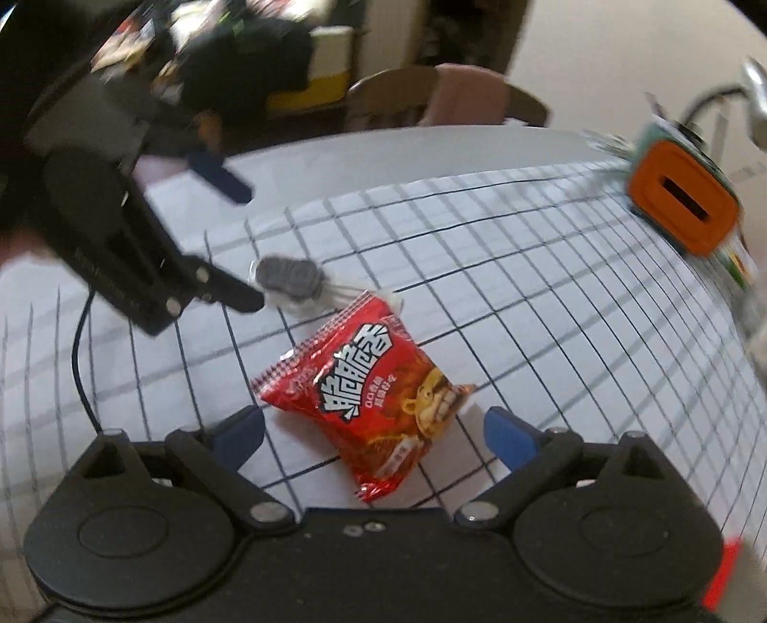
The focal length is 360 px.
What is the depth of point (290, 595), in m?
0.038
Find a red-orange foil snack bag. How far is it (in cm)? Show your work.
Pixel: (379, 398)
Edges: (325, 433), (416, 344)
Span in pixels = sqrt((416 - 325)^2 + (433 - 344)^2) = 127 px
Actual span ≈ 7.5 cm
Depth = focal length * actual span / span in pixels = 360 * 7.5 / 127 = 21.3 cm
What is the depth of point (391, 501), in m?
0.194
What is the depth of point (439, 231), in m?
0.322
